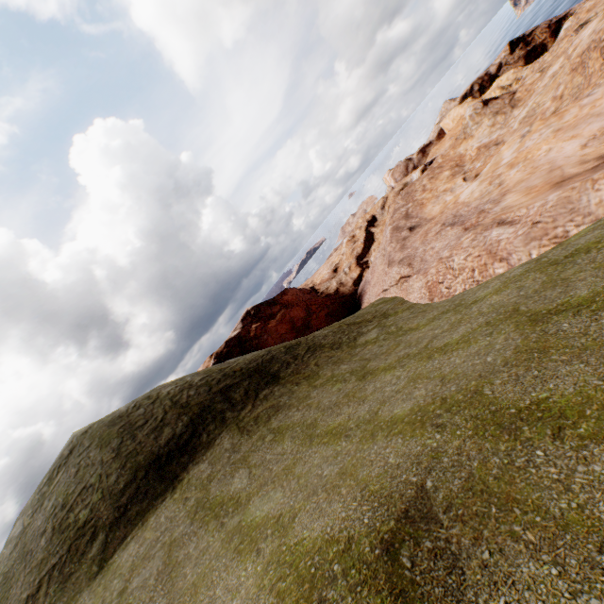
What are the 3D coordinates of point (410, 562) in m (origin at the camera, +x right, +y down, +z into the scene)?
(1.24, 2.99, 3.46)

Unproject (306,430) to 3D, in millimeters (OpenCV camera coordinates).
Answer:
(142, 4296, 10070)

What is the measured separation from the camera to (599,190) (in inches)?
373

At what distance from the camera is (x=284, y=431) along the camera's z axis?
1105 centimetres

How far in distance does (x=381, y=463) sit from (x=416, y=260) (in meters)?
16.3

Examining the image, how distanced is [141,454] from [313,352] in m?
9.51

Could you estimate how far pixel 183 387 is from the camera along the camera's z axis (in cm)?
1766

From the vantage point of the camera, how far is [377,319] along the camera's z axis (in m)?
18.0

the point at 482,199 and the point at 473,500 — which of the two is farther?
the point at 482,199

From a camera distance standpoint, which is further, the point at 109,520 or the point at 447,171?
the point at 447,171

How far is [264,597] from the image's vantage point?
4301 mm

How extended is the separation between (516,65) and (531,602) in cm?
8798

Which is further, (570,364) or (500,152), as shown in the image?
(500,152)

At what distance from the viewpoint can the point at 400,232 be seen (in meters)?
28.3

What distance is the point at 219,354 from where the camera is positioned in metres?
28.0

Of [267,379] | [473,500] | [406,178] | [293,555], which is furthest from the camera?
[406,178]

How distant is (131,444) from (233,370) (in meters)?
5.99

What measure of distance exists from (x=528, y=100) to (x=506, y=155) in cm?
1316

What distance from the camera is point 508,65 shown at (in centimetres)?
6212

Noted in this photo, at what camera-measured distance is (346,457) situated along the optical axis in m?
6.81

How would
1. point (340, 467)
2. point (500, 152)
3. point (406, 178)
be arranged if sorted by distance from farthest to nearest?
1. point (406, 178)
2. point (500, 152)
3. point (340, 467)

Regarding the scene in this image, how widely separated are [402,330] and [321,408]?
5282 millimetres

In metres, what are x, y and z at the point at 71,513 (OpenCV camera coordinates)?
(-9.75, 8.95, 12.76)
